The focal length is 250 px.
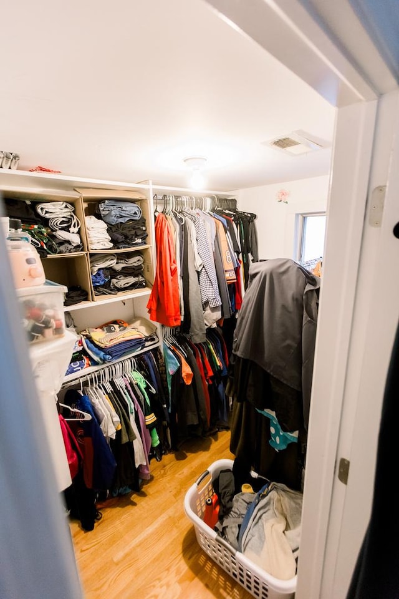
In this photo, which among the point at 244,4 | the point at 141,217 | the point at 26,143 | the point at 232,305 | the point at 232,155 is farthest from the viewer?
the point at 232,305

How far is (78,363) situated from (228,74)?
5.40 ft

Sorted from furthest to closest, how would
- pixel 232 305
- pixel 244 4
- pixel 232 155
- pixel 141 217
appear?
pixel 232 305
pixel 141 217
pixel 232 155
pixel 244 4

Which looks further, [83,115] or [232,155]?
[232,155]

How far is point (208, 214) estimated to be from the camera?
2.11 m

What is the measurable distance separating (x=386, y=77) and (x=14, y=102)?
103 centimetres

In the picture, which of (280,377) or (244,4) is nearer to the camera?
(244,4)

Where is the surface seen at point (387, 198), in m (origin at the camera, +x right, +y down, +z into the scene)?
(0.41, -0.22, 0.55)

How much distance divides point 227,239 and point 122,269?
0.88 meters

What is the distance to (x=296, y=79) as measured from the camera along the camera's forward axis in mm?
749

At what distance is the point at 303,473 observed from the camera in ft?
4.69

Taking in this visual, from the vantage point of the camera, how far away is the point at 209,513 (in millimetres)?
1410

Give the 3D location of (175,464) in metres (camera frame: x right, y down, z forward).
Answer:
(-0.19, 1.30, 1.98)

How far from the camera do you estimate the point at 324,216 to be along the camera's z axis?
90.0 inches

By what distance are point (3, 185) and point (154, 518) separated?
2.17 metres

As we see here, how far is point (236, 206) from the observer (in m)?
2.70

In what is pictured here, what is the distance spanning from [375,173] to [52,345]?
37.9 inches

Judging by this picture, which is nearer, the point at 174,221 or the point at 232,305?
the point at 174,221

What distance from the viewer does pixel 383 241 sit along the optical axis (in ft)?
1.84

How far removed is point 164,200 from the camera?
202cm

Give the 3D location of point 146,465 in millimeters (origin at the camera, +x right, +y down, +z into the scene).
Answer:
(-376, 1167, 1775)

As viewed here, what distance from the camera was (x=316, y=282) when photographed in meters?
1.14

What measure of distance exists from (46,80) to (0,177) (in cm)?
86
